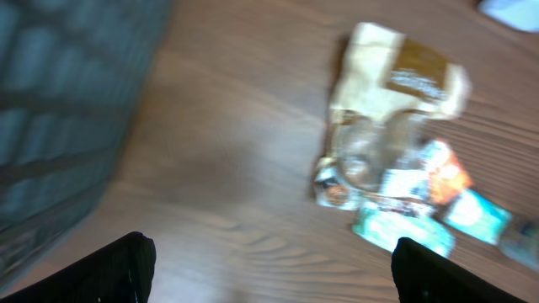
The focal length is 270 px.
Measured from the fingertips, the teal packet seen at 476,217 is 0.37m away.
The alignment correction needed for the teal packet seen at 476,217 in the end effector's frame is 0.27m to the right and 0.16m down.
